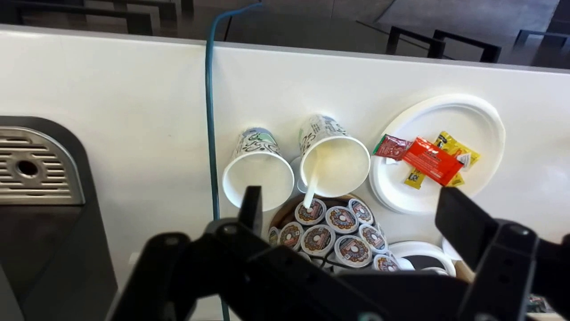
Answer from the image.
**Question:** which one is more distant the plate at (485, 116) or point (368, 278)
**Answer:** The plate at (485, 116), by depth.

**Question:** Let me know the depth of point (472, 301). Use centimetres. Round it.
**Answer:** Looks like 7cm.

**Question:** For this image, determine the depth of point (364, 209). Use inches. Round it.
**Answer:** 21in from the camera.

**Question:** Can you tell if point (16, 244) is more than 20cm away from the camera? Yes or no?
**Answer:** yes

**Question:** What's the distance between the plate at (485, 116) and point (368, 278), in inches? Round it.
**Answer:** That's roughly 20in.

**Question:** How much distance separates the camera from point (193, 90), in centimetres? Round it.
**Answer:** Close to 45cm.

